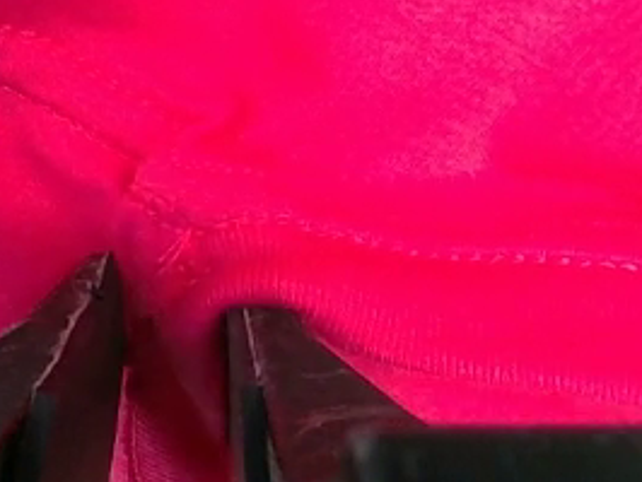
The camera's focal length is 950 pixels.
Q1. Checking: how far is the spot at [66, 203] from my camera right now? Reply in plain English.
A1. The depth is 137 mm.

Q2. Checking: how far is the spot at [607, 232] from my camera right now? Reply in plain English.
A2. The depth is 133 mm.

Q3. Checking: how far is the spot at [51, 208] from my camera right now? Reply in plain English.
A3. The depth is 138 mm.

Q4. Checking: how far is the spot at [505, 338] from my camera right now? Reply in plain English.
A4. The depth is 134 mm.

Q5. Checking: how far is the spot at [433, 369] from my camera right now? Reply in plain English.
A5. The depth is 134 mm.

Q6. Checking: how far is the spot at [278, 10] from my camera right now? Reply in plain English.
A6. The depth is 127 mm.

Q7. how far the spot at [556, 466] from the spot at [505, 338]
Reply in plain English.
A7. They're about 100 mm apart.

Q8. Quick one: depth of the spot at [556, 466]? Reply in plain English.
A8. About 36 mm.

